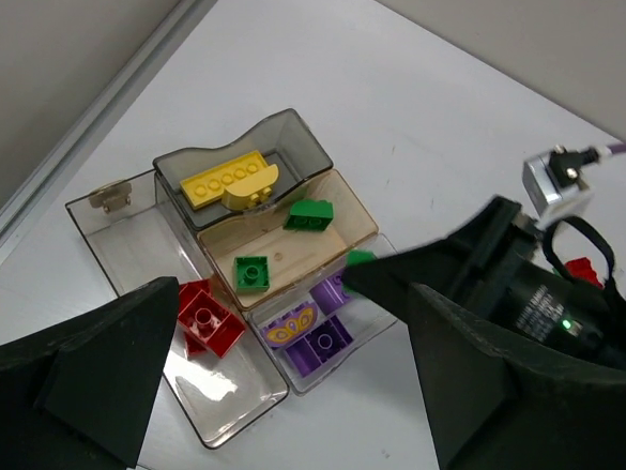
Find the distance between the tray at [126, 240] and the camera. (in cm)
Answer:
Approximately 39.9 centimetres.
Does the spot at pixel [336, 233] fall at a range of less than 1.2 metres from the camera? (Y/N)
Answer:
Y.
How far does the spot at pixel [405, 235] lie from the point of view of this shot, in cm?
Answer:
50.2 centimetres from the camera.
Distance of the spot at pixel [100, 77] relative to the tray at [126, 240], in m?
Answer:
Roughly 0.210 metres.
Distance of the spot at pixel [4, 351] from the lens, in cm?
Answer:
Depth: 8.0 centimetres.
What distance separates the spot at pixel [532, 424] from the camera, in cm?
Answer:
It's 6.6 centimetres away.
